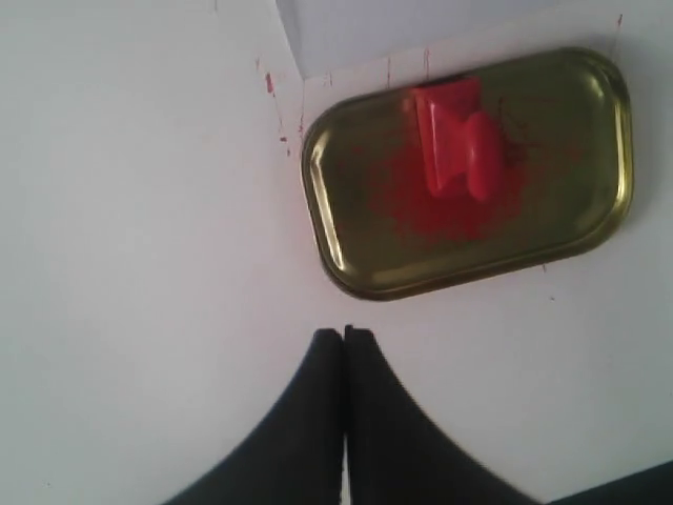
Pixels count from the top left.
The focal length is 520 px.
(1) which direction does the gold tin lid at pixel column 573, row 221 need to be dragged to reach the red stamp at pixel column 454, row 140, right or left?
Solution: left
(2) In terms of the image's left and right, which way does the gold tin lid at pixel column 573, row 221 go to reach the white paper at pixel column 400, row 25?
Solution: left
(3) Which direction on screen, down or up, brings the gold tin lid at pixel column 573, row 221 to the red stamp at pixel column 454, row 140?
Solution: up
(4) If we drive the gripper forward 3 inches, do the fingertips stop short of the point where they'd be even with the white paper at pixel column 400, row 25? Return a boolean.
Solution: true
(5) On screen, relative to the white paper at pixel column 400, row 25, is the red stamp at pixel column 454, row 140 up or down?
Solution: down
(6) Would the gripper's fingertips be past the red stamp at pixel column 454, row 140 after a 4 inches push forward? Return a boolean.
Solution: true
